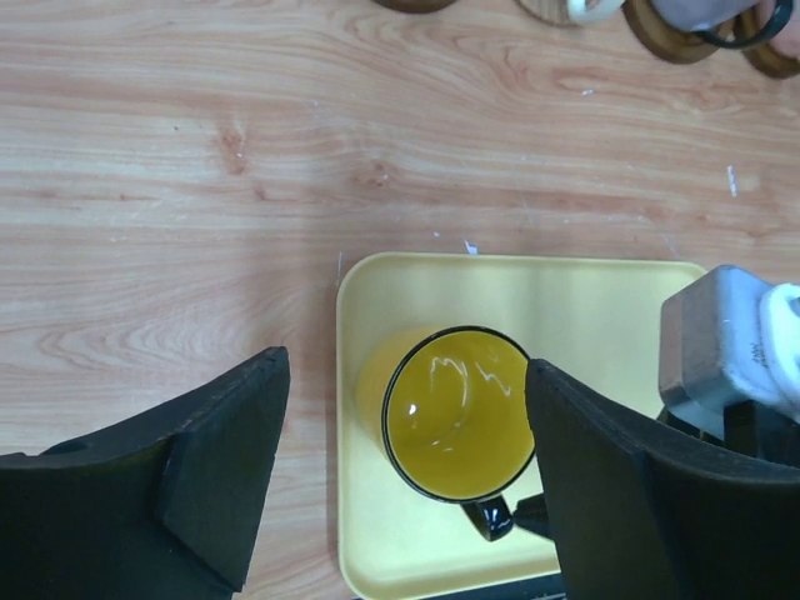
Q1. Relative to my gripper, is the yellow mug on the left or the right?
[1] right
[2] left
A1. 1

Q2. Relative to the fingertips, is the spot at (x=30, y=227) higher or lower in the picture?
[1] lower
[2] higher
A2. 2

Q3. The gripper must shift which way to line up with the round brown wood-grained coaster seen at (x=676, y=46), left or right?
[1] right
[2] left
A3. 1

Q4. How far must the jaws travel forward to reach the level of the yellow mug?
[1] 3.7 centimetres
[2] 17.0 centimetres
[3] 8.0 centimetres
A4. 3

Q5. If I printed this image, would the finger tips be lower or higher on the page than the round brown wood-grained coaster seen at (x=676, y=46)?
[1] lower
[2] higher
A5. 1

